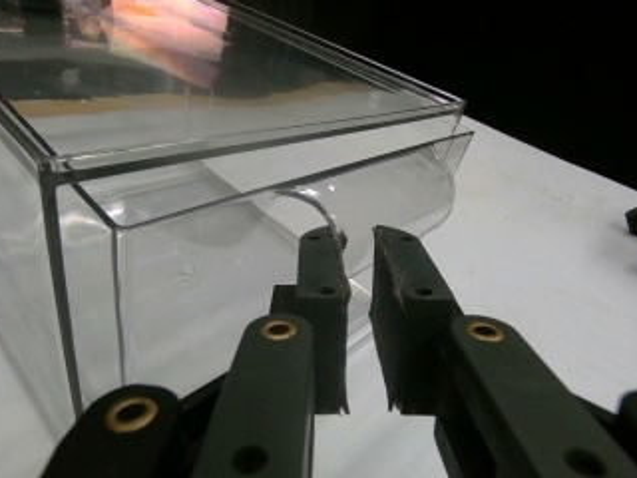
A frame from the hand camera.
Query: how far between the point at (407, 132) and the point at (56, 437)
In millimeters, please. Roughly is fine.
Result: approx 154 mm
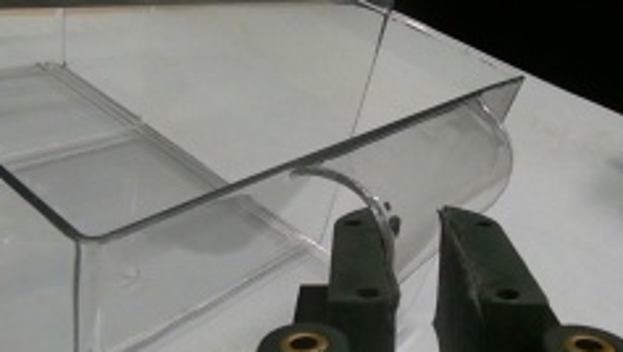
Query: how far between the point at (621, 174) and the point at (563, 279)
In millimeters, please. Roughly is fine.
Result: approx 188 mm
